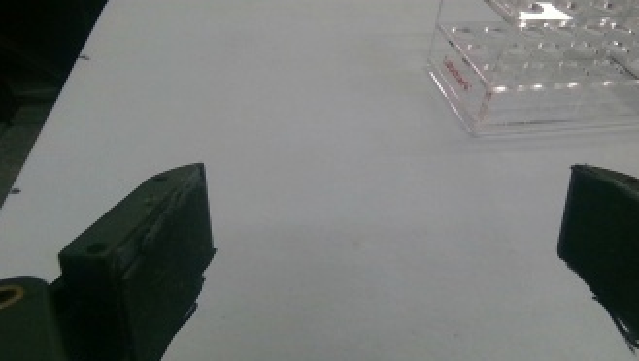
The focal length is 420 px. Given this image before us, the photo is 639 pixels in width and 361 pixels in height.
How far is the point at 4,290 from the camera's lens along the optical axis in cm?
6.4

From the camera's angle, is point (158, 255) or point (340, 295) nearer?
point (158, 255)

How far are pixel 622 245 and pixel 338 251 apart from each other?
115mm

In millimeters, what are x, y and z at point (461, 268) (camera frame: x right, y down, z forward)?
(60, 38, 177)

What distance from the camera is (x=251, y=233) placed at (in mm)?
185

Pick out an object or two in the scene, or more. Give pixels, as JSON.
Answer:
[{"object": "clear plastic rack", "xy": [581, 37]}]

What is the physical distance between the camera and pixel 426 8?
1.225ft

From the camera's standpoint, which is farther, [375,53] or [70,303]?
[375,53]

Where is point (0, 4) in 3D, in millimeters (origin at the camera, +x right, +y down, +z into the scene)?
(-778, -431, 1057)

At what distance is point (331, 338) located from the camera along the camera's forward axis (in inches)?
6.03

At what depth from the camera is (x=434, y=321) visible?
0.159 m

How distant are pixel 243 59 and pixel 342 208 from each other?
0.486ft

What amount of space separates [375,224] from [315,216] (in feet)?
0.091

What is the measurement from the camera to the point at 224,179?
0.208 metres

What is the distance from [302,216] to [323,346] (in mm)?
61

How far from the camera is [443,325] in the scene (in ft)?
0.519

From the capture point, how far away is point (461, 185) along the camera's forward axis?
0.696 feet

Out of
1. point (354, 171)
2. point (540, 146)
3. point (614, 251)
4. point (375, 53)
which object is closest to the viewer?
point (614, 251)
